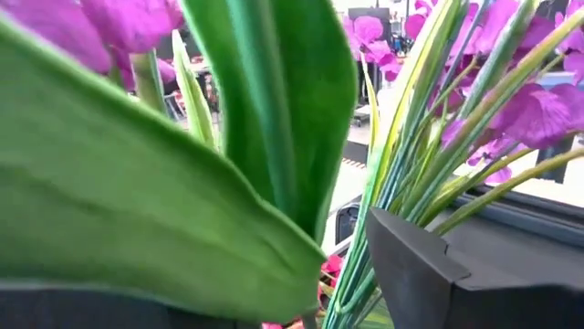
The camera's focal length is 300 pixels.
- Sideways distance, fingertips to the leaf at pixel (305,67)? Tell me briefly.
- Roughly 0.3 inches left.
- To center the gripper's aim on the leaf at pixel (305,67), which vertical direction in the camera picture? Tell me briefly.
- Up, toward the leaf at pixel (305,67).
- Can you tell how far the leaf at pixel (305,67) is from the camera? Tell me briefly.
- 3.2 inches, roughly.
